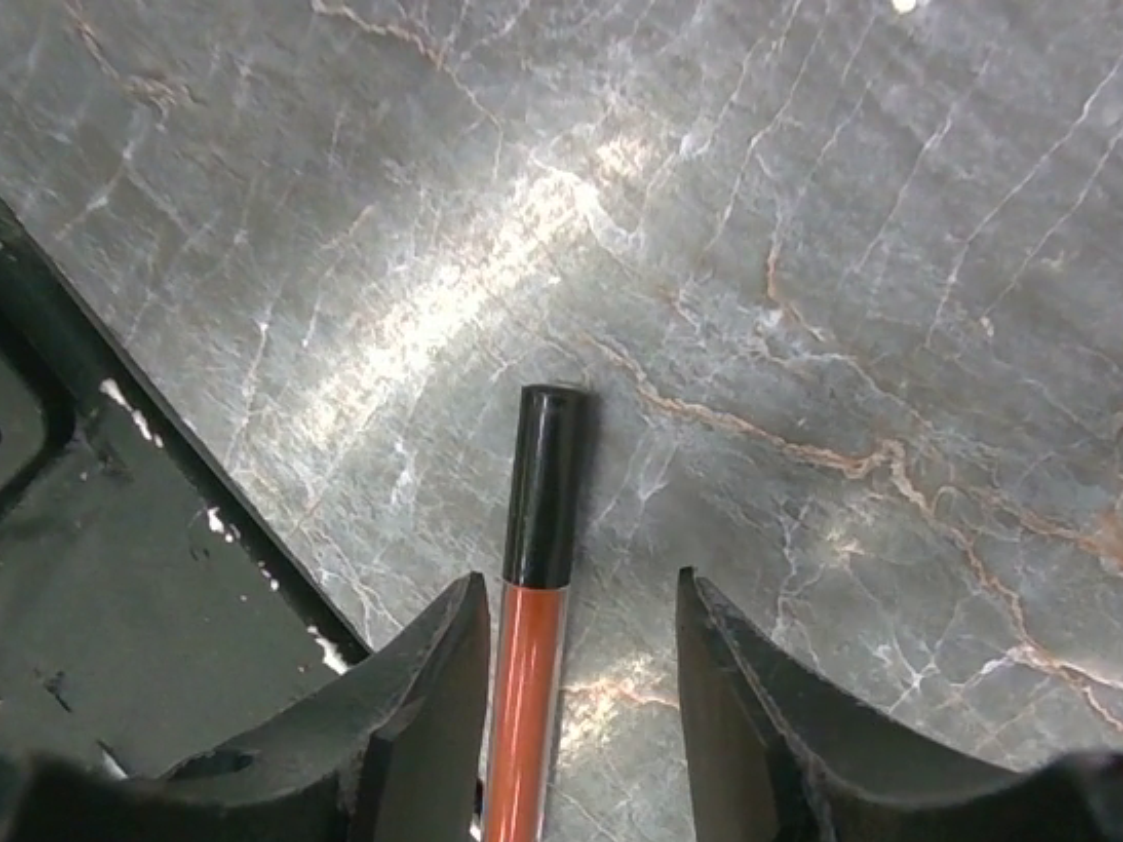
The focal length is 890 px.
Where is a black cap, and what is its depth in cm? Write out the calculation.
Pixel: (555, 405)
Edge pixels: (534, 588), (558, 386)
Size in pixels = sqrt((558 - 534)^2 + (588 - 386)^2) = 203 px
Actual size: about 3.9 cm
Distance = focal length * actual size / size in pixels = 890 * 3.9 / 203 = 17.1 cm
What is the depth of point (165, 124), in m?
0.18
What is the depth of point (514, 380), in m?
0.18
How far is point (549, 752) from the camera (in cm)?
18.7
